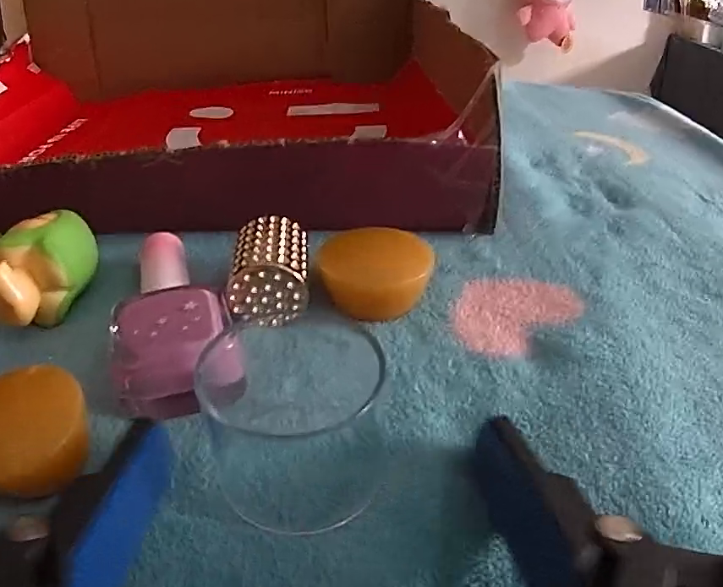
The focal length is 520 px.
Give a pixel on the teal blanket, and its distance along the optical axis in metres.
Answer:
[699,381], 0.136 metres

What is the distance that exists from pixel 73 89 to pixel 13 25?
88 mm

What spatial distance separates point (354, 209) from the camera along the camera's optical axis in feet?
0.648

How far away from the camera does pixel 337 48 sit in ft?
1.273

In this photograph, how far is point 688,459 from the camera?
0.113m

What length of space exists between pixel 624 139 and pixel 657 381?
10.24 inches

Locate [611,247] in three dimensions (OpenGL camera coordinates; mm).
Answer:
(106, 19, -201)

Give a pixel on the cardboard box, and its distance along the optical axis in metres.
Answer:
(167, 195), 0.188 metres

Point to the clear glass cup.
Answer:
[293, 415]

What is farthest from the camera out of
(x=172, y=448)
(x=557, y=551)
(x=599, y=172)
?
(x=599, y=172)

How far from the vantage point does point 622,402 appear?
130 mm

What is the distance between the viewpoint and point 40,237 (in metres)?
0.143

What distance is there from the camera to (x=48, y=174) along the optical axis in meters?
0.174

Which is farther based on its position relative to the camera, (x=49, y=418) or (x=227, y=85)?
(x=227, y=85)

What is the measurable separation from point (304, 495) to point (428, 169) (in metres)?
0.121

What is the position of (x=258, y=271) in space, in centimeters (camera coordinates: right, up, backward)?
(-3.0, 0.6, -15.0)

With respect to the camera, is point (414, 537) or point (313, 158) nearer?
point (414, 537)

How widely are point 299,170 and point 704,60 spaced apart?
1.372 meters

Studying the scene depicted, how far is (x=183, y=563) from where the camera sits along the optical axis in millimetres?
93

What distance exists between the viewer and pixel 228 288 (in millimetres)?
152
